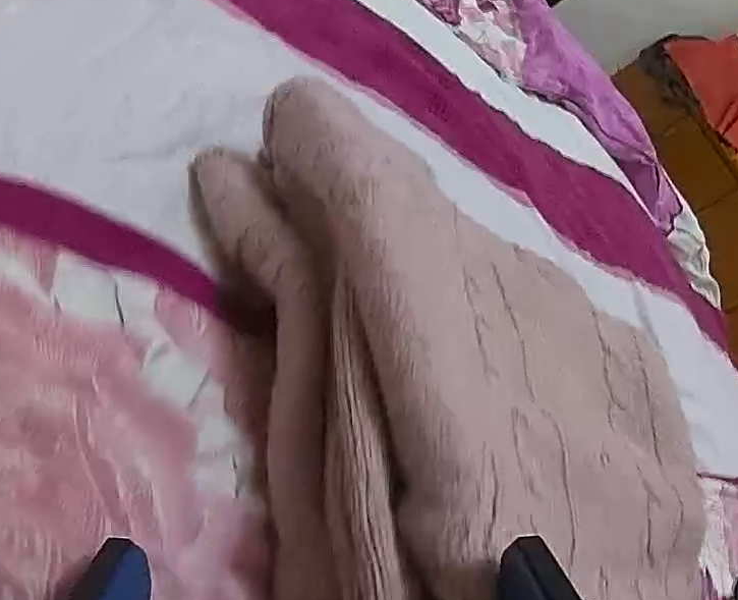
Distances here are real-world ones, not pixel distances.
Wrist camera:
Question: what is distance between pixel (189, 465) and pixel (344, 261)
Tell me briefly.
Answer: 62 mm or so.

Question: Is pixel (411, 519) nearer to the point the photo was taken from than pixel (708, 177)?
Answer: yes

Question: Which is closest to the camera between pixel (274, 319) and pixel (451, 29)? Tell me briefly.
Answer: Should be pixel (274, 319).

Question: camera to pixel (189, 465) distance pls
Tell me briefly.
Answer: About 136 mm from the camera.

